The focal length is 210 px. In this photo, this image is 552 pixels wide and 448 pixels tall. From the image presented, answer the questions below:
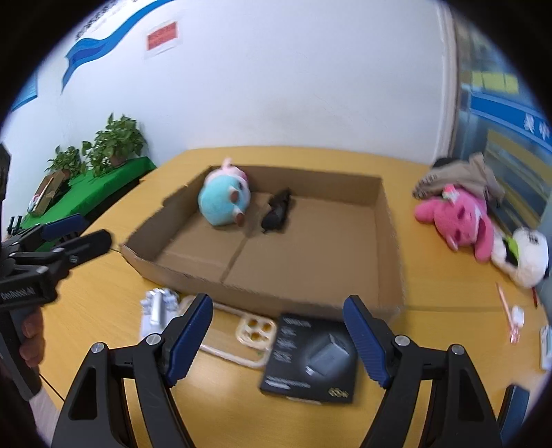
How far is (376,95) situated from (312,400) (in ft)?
3.272

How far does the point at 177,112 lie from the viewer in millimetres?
908

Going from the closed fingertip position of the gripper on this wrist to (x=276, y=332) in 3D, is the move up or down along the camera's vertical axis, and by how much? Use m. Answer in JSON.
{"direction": "down", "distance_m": 0.070}

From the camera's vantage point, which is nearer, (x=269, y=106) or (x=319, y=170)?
(x=319, y=170)

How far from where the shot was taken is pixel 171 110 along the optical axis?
2.966 ft

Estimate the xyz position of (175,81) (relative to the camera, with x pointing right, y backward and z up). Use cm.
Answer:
(-53.3, -78.7, 83.0)

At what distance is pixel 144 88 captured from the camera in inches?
32.14

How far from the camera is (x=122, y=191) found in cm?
101.4

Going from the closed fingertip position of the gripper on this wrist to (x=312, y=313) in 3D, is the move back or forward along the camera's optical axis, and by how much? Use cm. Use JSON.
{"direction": "forward", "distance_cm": 10.3}

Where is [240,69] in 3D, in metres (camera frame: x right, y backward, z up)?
(-0.165, -0.722, 0.768)

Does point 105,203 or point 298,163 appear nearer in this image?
point 298,163

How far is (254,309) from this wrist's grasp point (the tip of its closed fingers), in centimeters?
15.5

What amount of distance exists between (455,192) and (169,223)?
0.639 meters

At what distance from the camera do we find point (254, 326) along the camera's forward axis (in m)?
0.270

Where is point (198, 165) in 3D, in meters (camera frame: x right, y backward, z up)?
(-0.334, -0.814, 0.312)

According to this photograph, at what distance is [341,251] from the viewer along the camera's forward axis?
0.375 meters

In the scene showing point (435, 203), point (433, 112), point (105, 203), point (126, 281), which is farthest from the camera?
point (105, 203)

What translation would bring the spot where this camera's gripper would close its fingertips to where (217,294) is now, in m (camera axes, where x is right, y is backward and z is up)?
(-0.081, -0.138, -0.036)

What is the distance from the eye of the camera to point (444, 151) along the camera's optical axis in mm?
707

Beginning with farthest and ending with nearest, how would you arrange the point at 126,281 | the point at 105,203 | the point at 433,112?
the point at 105,203 > the point at 433,112 > the point at 126,281

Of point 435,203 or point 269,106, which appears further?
point 269,106

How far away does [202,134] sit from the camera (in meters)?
0.978

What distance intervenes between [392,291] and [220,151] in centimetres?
94.9

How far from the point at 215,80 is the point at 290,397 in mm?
1140

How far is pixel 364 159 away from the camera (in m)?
0.785

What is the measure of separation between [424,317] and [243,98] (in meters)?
1.032

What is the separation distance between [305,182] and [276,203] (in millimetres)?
94
